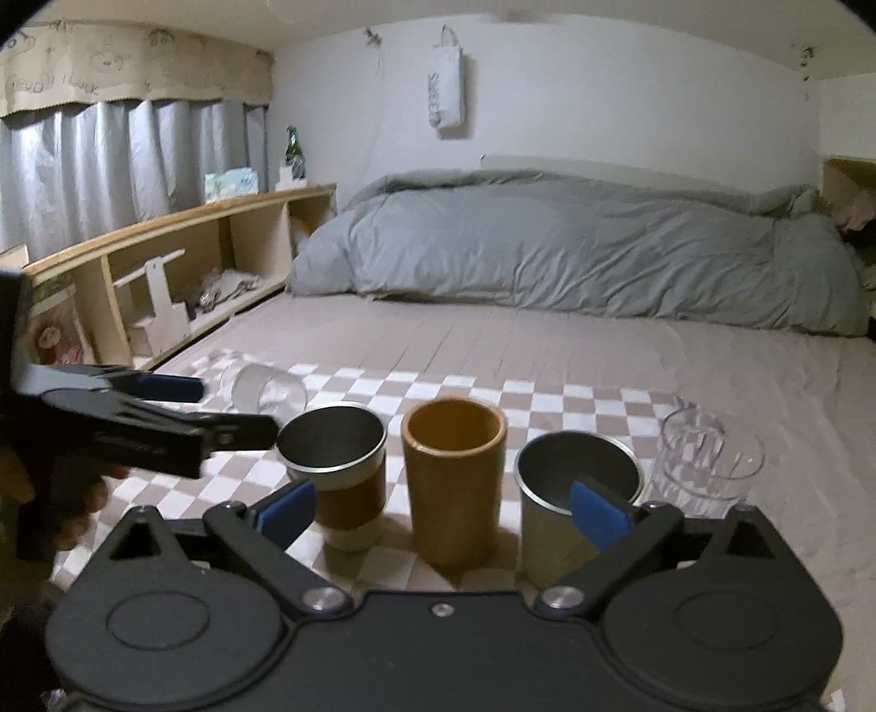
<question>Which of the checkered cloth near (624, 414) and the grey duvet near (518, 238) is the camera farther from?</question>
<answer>grey duvet</answer>
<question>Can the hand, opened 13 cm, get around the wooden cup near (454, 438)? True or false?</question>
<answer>true</answer>
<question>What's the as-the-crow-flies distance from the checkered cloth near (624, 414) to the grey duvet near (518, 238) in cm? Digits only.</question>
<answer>72.6</answer>
